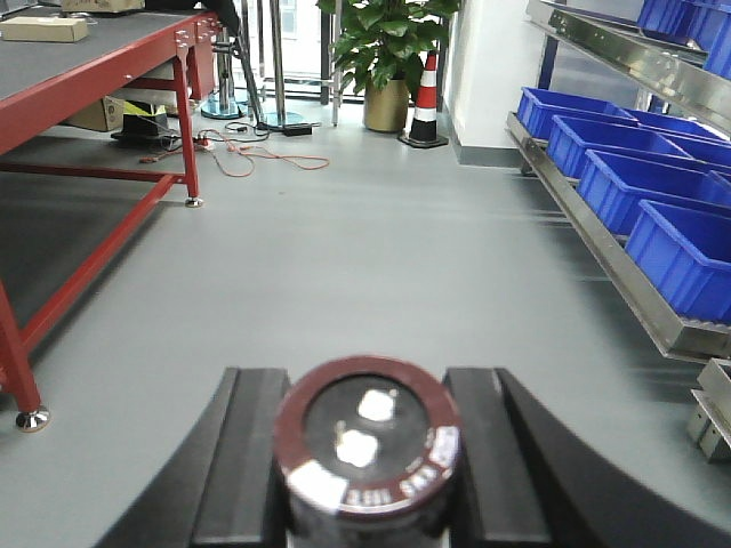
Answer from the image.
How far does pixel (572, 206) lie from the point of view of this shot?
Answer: 2013 millimetres.
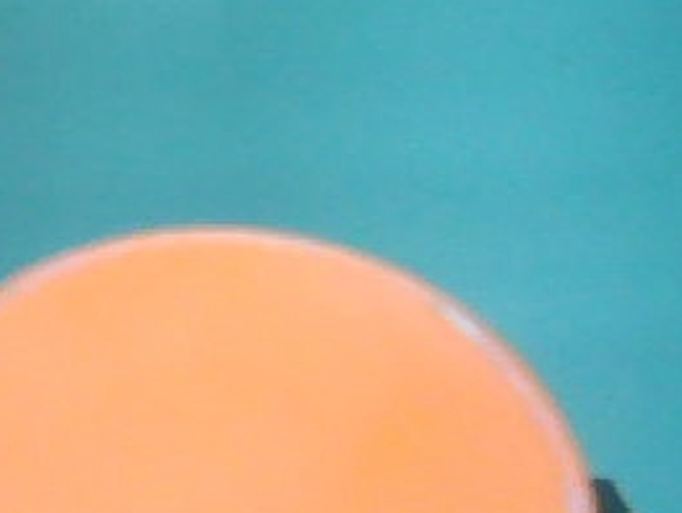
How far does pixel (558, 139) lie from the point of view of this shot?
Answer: 1863 millimetres.
